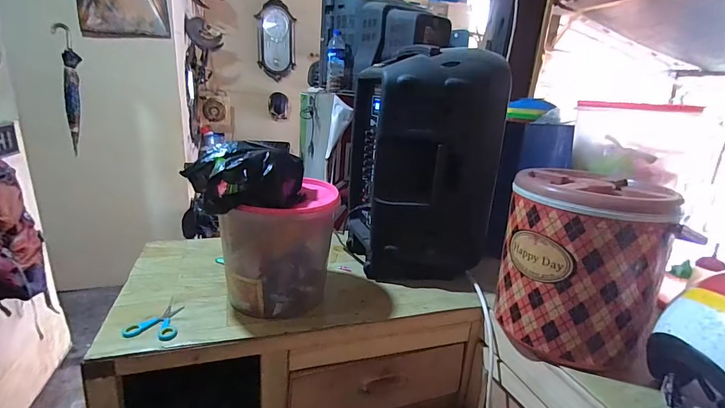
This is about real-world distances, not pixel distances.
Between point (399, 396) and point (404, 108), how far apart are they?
643mm

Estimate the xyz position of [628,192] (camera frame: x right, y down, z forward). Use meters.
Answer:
(0.491, -0.021, 0.691)

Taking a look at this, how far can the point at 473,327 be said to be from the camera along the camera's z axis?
2.894 ft

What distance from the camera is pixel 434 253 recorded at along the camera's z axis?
984mm

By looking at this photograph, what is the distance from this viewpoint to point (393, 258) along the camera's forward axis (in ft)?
3.21

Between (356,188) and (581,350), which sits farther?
(356,188)

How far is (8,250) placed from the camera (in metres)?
1.44

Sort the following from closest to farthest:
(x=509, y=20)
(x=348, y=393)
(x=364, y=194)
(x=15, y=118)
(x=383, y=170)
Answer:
(x=348, y=393) → (x=383, y=170) → (x=364, y=194) → (x=509, y=20) → (x=15, y=118)

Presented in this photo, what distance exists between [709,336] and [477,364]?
0.49 metres

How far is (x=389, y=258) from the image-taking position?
0.98 metres

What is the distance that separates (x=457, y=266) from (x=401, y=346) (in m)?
0.28

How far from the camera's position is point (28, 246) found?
1547 millimetres

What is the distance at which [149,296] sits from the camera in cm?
80.9

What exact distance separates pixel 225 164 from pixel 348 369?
483 mm

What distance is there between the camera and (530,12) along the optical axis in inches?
53.22

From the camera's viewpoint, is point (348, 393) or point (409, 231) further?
point (409, 231)

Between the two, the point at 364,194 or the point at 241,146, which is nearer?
the point at 241,146

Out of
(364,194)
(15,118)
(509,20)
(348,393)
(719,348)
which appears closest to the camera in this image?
(719,348)

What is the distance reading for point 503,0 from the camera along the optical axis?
1373mm

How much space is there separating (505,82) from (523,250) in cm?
38.2

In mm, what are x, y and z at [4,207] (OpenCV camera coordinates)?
(-1375, 13, 1439)

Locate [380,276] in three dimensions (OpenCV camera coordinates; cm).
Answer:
(4.5, 18.8, 97.4)

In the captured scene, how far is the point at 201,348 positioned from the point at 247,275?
153mm
